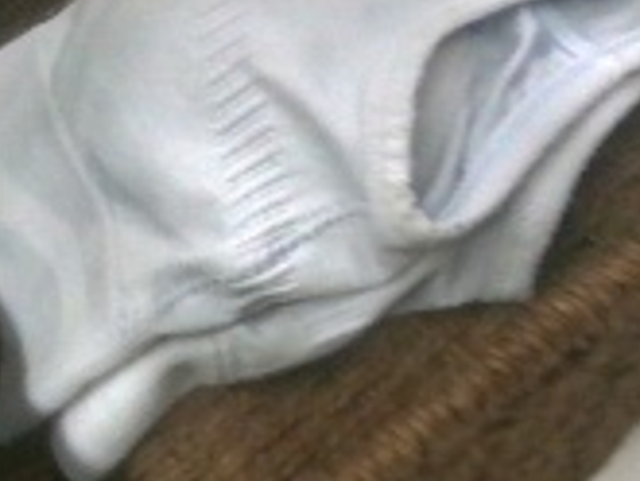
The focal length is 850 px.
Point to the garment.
x=339, y=71
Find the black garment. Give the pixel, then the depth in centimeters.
No black garment in this image.
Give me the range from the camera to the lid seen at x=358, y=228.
Not found.
